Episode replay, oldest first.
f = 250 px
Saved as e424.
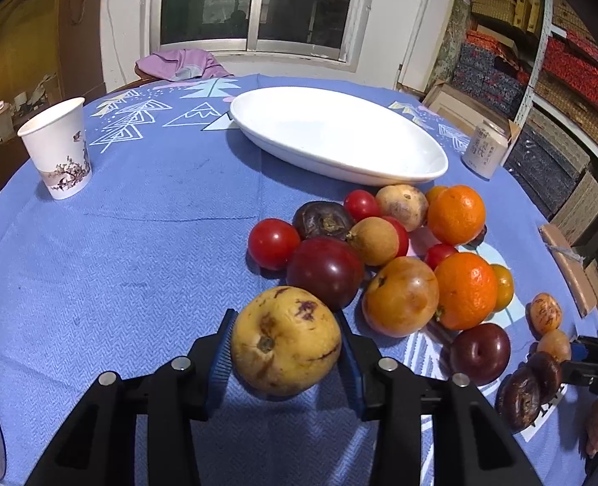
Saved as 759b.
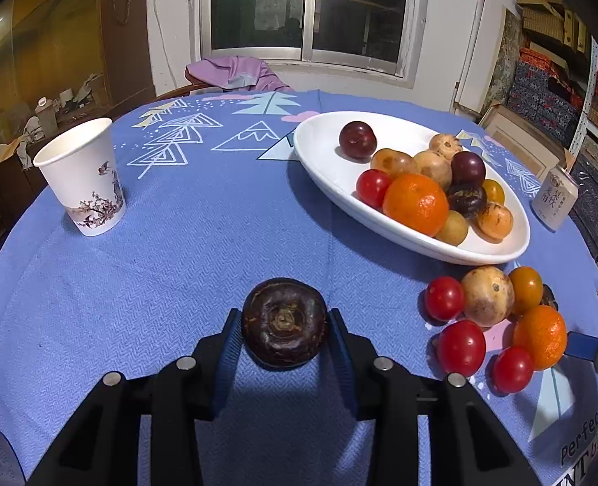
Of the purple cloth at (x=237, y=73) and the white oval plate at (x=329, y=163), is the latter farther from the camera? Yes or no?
no

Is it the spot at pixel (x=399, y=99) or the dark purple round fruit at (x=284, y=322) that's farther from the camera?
spot at pixel (x=399, y=99)

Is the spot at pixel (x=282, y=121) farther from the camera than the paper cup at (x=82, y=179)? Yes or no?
yes

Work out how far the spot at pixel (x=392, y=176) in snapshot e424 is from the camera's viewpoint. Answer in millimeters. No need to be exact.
183

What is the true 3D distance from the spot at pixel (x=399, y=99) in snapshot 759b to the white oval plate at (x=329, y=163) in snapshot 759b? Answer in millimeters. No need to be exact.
1298

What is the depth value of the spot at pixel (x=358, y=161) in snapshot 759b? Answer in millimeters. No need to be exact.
252

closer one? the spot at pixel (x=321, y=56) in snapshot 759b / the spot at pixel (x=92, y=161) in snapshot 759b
spot at pixel (x=92, y=161) in snapshot 759b

